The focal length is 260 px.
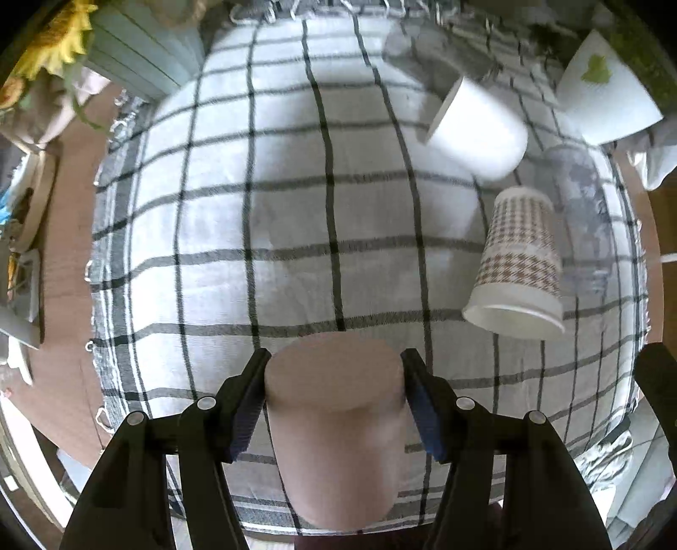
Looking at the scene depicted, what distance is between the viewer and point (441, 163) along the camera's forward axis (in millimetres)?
181

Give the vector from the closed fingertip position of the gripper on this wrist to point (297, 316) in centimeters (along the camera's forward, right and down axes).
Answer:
(4.5, -2.5, -1.5)

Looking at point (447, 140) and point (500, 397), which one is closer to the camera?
point (447, 140)

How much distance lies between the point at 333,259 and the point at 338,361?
3.41 inches

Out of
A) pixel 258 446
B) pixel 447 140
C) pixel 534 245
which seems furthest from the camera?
pixel 258 446

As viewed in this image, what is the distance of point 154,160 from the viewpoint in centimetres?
18.3

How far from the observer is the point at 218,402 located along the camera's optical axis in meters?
0.080

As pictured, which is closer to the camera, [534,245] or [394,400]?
[394,400]

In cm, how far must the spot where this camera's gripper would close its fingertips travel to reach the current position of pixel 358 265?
7.0

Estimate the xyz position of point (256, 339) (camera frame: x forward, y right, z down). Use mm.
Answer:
(175, -56, 37)

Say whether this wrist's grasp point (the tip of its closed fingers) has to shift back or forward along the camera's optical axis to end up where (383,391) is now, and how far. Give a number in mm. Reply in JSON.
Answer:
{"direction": "back", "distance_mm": 41}

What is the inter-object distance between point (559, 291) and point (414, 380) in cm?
10.9

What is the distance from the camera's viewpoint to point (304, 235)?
178 millimetres

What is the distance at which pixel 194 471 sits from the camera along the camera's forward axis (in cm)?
4.7

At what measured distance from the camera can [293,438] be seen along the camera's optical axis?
90 mm

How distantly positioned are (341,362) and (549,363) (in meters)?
0.210

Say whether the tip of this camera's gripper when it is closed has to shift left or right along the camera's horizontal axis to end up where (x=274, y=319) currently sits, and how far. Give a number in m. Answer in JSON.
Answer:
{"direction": "left", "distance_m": 0.042}

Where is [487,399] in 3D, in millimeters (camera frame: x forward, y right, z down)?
(172, 124, 91)

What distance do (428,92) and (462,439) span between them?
0.269 m

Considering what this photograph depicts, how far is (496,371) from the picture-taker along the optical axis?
6.82 inches

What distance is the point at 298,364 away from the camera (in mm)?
108

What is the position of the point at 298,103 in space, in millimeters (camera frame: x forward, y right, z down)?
(185, -33, -161)

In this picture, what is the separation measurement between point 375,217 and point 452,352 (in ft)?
0.375

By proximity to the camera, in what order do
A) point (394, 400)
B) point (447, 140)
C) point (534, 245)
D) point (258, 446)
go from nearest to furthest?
point (394, 400)
point (534, 245)
point (447, 140)
point (258, 446)

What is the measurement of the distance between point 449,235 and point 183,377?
0.769 feet

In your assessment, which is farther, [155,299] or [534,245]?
[155,299]

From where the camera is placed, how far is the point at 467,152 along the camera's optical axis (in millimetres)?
145
